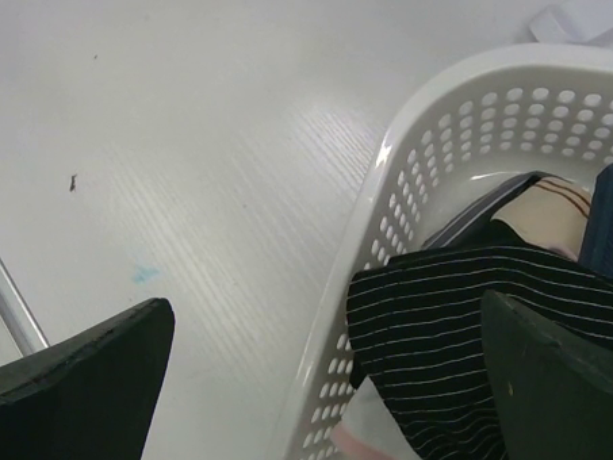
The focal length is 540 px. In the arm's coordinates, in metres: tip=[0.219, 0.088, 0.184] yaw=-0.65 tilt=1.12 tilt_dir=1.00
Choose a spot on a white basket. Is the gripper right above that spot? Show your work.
White basket: at (559, 110)
Where the gripper would land: (354, 325)
Offset right in the image ~ 0.096 m
Offset up in the image ~ 0.105 m
Image right, in the arm's axes = (cos(yaw), sin(yaw)) = (cos(-0.65), sin(-0.65)) = (0.796, -0.605)
Image up, in the arm's axes = (-sin(yaw), cos(yaw)) = (0.605, 0.796)
Move = offset right * image right + offset up * image up = 0.096 * (0.796, -0.605) + 0.105 * (0.605, 0.796) = (0.140, 0.026) m
Target = tip + move = (0.219, 0.088) + (0.140, 0.026) = (0.359, 0.114) m
Distance to move = sqrt(0.140**2 + 0.026**2) = 0.142 m
Lined up (within 0.02 m)? 0.142 >= 0.02, so no
